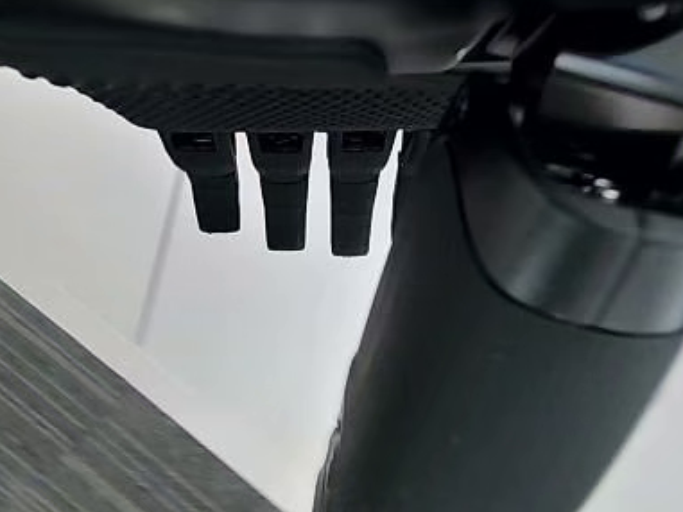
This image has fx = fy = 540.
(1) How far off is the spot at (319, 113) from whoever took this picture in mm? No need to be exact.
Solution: 80 mm
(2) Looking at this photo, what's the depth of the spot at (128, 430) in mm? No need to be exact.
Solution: 553 mm
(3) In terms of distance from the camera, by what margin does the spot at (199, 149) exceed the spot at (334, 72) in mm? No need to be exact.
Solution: 58 mm
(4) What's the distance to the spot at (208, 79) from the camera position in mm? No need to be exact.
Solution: 62 mm
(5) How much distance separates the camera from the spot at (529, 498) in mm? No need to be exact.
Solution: 73 mm
